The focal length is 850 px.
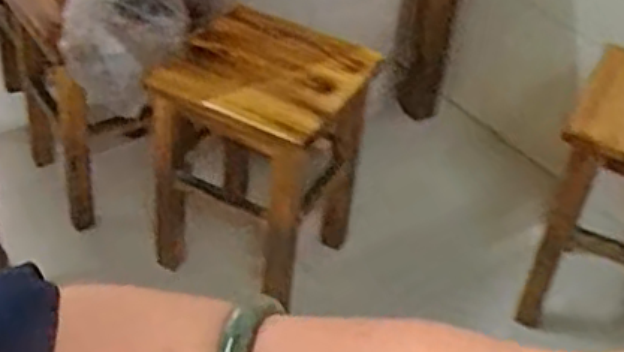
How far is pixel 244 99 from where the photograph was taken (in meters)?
1.243

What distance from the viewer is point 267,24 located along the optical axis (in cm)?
131.1

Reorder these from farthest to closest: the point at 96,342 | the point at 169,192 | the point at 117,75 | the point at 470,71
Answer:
the point at 470,71 > the point at 169,192 > the point at 117,75 > the point at 96,342

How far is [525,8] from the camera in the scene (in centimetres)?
181.3

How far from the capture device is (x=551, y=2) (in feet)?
5.908

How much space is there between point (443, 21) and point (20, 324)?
5.294 ft

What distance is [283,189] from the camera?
4.134 feet

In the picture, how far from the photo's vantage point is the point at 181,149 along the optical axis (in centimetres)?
143.4

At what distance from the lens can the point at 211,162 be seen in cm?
145.7

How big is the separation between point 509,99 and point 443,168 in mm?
212

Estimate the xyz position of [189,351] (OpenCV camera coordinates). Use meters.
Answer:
(-0.046, 0.065, 0.317)

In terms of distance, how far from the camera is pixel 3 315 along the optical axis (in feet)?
1.087

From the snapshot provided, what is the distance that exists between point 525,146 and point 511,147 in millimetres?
31

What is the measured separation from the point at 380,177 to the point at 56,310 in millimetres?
1682

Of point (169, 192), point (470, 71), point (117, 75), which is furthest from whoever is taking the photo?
point (470, 71)

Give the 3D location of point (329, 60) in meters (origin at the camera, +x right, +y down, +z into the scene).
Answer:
(0.025, -0.173, 1.287)

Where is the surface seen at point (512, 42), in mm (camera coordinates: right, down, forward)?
(411, -280, 1845)

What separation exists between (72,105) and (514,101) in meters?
0.961

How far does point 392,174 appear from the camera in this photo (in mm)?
2004

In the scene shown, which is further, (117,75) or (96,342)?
(117,75)

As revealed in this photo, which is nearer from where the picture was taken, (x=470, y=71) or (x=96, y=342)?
(x=96, y=342)

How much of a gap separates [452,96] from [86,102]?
86.9 cm
